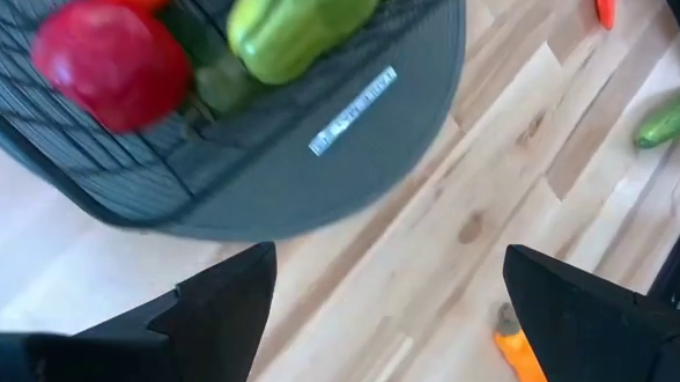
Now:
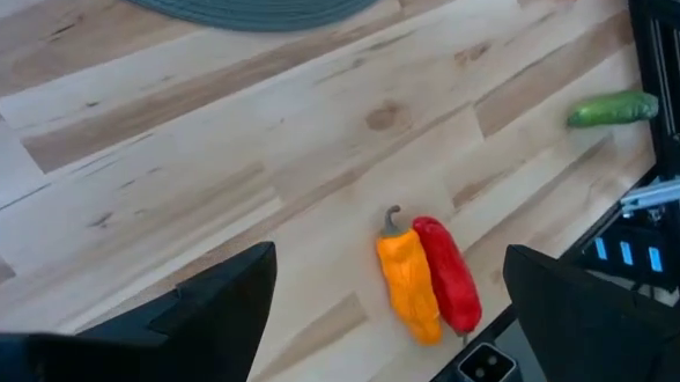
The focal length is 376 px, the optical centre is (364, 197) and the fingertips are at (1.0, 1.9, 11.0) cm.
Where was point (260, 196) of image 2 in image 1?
[395, 342]
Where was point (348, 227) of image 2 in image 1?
[469, 335]
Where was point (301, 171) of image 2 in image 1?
[419, 307]
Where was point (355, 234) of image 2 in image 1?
[476, 338]
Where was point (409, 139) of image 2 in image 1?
[497, 236]
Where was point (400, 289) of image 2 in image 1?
[527, 373]
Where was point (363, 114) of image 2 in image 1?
[455, 234]
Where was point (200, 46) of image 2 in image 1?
[317, 246]
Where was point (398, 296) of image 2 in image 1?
[526, 378]
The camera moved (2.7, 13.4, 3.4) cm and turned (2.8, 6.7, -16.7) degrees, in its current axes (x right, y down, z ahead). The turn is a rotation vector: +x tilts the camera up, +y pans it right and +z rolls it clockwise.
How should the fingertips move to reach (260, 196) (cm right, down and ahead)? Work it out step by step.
Same point in image 1: (395, 342)
Lens distortion: small
With the camera's turn undone = (395, 342) rotated by (-2.8, -6.7, 16.7) degrees = (305, 360)
Parallax in y = 360 - 196 = 164 px
Pixels from centre = 360 - 197 = 163 px
Depth = (focal length * move down - pixels from centre * move ahead) / parallax = (376 * 13.4 - 163 * 3.4) / 164 = (5038.4 - 554.2) / 164 = 4484.2 / 164 = 27.3 cm
Right of the camera = (x - centre x) * depth / focal length = (260 - 364) * 27.3 / 376 = -7.6 cm
Down from the camera = (y - centre y) * depth / focal length = (196 - 197) * 27.3 / 376 = -0.1 cm
Offset = (right, down, depth) - fingertips = (-7.6, -0.1, 27.3) - (1.0, 1.9, 11.0) = (-8.6, -2.0, 16.3) cm
If I closed now, would that point be between the fingertips? no
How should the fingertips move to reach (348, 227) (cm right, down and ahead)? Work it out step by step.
Same point in image 1: (469, 335)
Lens distortion: small
With the camera's turn undone = (469, 335) rotated by (-2.8, -6.7, 16.7) degrees = (379, 371)
Parallax in y = 371 - 227 = 144 px
Pixels from centre = 371 - 197 = 174 px
Depth = (focal length * move down - pixels from centre * move ahead) / parallax = (376 * 13.4 - 174 * 3.4) / 144 = (5038.4 - 591.6) / 144 = 4446.8 / 144 = 30.9 cm
Right of the camera = (x - centre x) * depth / focal length = (348 - 364) * 30.9 / 376 = -1.3 cm
Down from the camera = (y - centre y) * depth / focal length = (227 - 197) * 30.9 / 376 = 2.5 cm
Offset = (right, down, depth) - fingertips = (-1.3, 2.5, 30.9) - (1.0, 1.9, 11.0) = (-2.3, 0.6, 19.9) cm
If I closed now, would that point be between the fingertips? no
